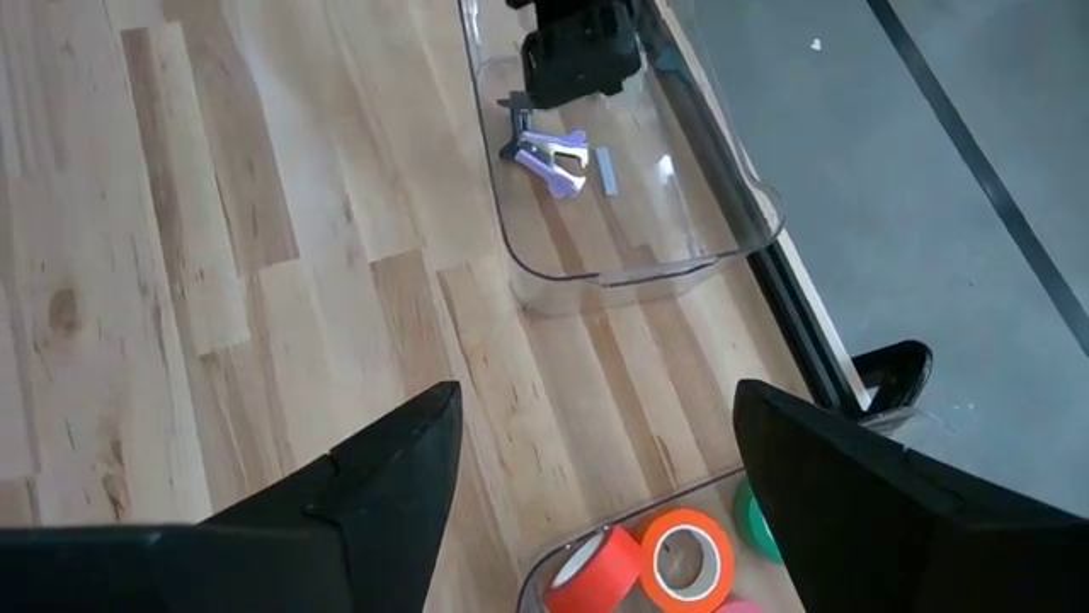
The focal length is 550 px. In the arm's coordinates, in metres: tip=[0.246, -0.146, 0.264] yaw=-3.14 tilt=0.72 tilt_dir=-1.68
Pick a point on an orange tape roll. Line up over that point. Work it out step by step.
Orange tape roll: at (596, 579)
Where the gripper would land: (531, 476)
Gap right in the image ≈ 0.033 m
Gap up in the image ≈ -0.057 m
Image right, in the arm's axes = (cos(yaw), sin(yaw)) = (cos(-3.14), sin(-3.14)) = (-1.000, -0.002)
Image up, in the arm's axes = (-sin(yaw), cos(yaw)) = (0.002, -1.000)
Move = gap right × image right + gap up × image up = 0.033 × (-1.000, -0.002) + (-0.057) × (0.002, -1.000) = (-0.033, 0.057) m
Target = tip + move = (0.246, -0.146) + (-0.033, 0.057) = (0.213, -0.089) m
Distance to move = √((-0.033)² + 0.057²) = 0.066 m
Lined up before the move (within 0.02 m)? 0.066 ≥ 0.02, so no
